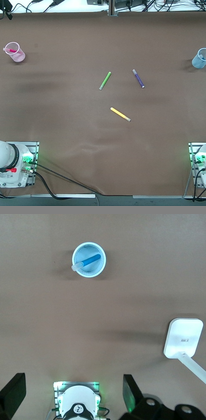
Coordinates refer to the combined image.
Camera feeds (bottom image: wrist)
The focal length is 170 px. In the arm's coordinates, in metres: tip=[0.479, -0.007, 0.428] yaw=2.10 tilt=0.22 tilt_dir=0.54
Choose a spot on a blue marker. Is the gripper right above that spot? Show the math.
Blue marker: pixel (89, 260)
Spot straight below the gripper: (81, 292)
Gap right in the picture ≈ 0.026 m
Gap up in the picture ≈ 0.108 m
Picture right, in the arm's axes = (cos(yaw), sin(yaw)) = (cos(2.10), sin(2.10)) = (-0.505, 0.863)
Picture up, in the arm's axes = (-sin(yaw), cos(yaw)) = (-0.863, -0.505)
Move = gap right · picture right + gap up · picture up = 0.026 · (-0.505, 0.863) + 0.108 · (-0.863, -0.505) = (-0.106, -0.032) m
Target = tip + move = (0.479, -0.007) + (-0.106, -0.032) = (0.373, -0.039) m
Distance to move = √((-0.106)² + (-0.032)²) = 0.111 m
Lined up (within 0.02 m)? 0.111 ≥ 0.02, so no
